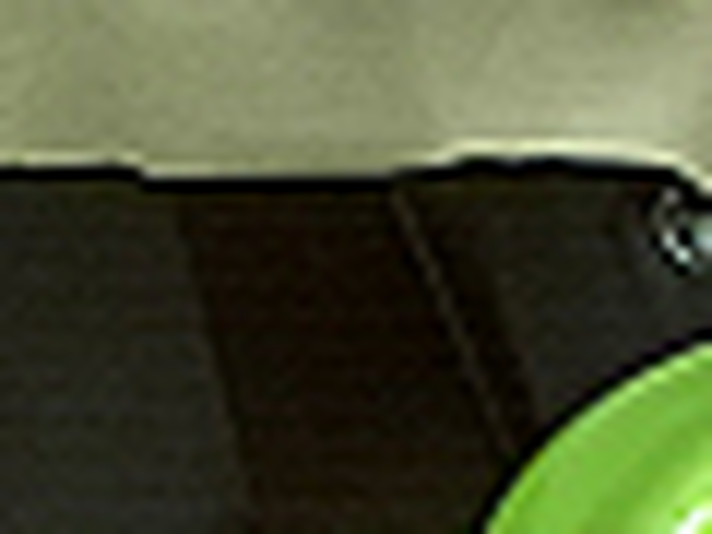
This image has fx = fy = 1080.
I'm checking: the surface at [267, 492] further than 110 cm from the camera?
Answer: No.
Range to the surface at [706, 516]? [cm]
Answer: 15.4
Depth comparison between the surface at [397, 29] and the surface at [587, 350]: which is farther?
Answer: surface at [397, 29]
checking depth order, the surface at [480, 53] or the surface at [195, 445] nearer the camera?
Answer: surface at [195, 445]
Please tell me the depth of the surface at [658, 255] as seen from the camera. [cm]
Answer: 73.2
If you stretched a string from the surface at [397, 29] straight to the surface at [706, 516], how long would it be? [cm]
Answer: 97.7
